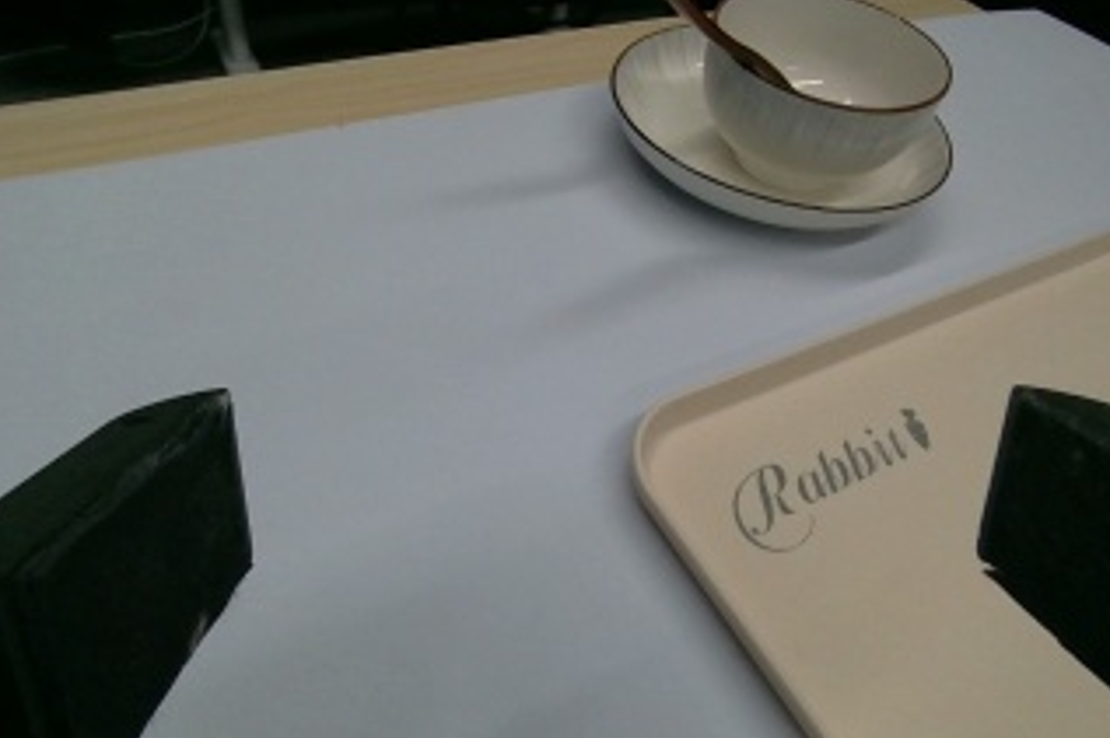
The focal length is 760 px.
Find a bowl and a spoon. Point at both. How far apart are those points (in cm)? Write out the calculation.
Bowl: at (814, 134), depth ≈ 33.2 cm
Spoon: at (758, 68), depth ≈ 33.1 cm
Offset in the image plane ≈ 3.8 cm
Depth offset = 33.2 - 33.1 = 0.1 cm
Distance = sqrt(offset in the image plane^2 + depth offset^2) = sqrt(3.8^2 + 0.1^2) = 3.8 cm
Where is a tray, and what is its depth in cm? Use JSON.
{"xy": [814, 463], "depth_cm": 28.5}
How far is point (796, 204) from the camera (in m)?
0.34
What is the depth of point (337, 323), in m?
0.30
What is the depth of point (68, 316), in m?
0.28
